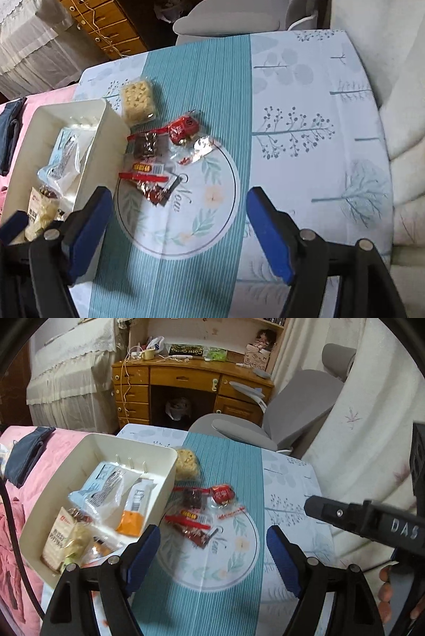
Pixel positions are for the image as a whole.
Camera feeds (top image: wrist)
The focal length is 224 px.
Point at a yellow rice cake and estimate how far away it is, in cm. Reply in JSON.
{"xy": [138, 98], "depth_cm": 40.1}
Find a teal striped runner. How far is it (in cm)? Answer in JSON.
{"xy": [206, 69], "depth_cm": 40.6}
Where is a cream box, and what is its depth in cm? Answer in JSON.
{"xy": [109, 112], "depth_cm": 33.7}
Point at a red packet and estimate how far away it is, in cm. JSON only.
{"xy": [184, 126], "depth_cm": 33.1}
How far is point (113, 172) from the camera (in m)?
0.357
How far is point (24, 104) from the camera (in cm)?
94.3
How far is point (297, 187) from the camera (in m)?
0.261
